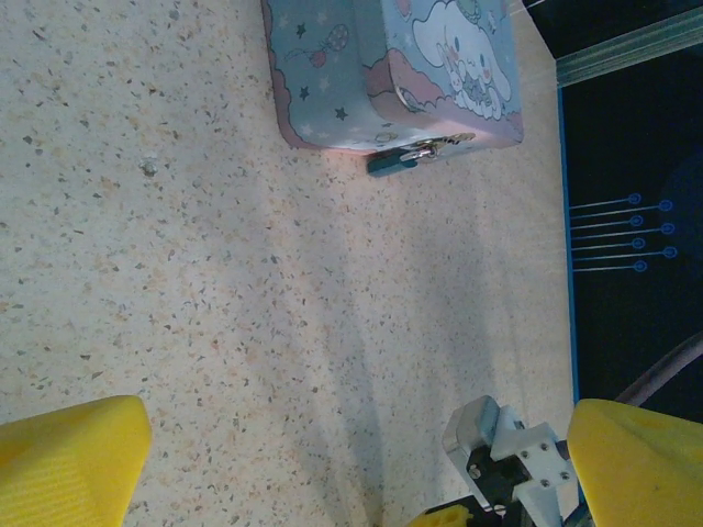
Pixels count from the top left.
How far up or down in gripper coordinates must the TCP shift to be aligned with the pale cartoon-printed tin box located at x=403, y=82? Go 58 mm up.
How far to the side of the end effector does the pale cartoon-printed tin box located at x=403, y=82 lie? It comes to 19 mm right.
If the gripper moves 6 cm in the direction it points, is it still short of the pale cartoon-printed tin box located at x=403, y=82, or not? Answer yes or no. Yes.
